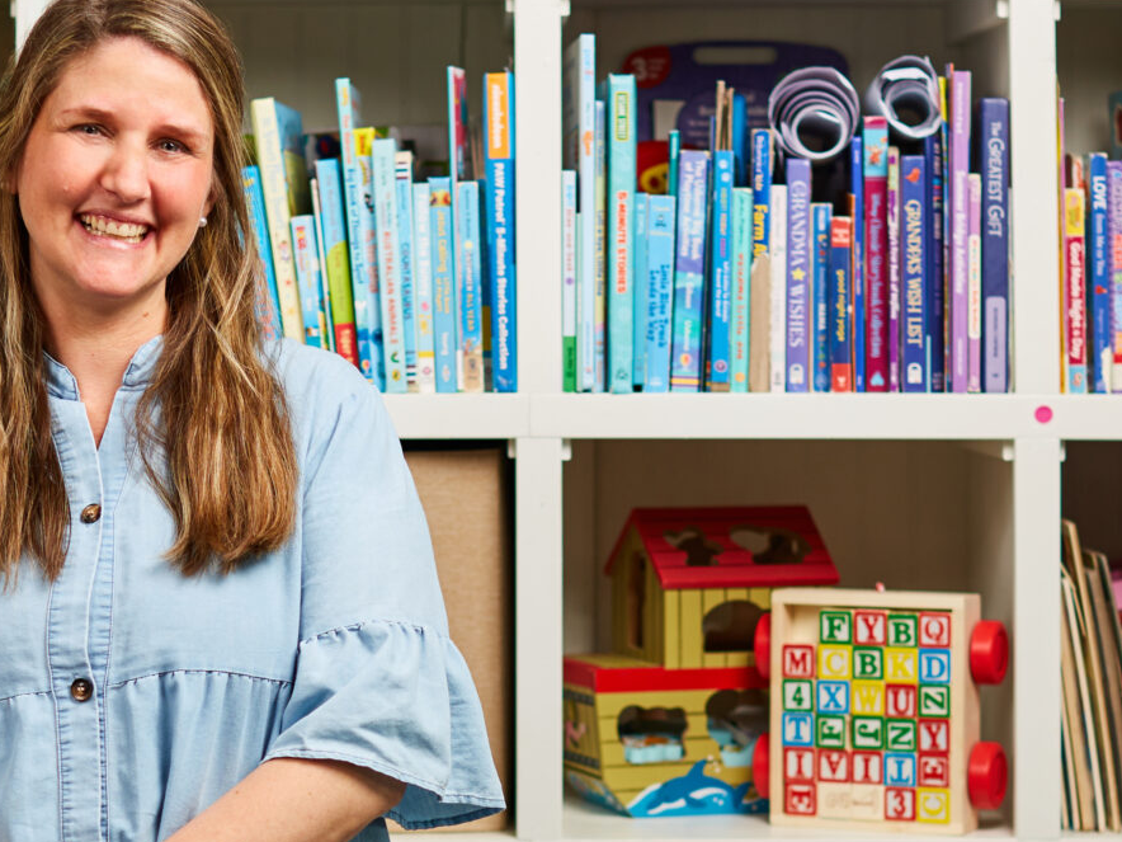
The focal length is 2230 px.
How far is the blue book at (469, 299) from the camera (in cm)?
213.3
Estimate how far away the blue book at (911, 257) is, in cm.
213.9
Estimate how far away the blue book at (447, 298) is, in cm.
212.9
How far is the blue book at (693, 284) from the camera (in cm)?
214.3
